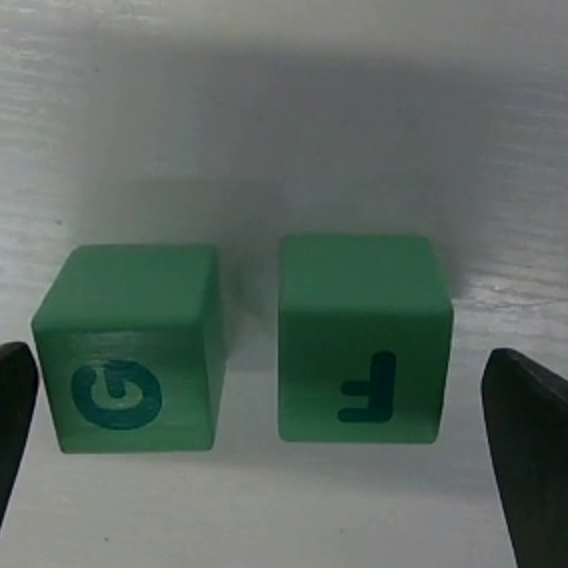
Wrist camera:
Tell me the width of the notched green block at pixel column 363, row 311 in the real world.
Approximately 29 mm.
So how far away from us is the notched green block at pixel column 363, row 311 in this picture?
The camera is 133 mm from the notched green block at pixel column 363, row 311.
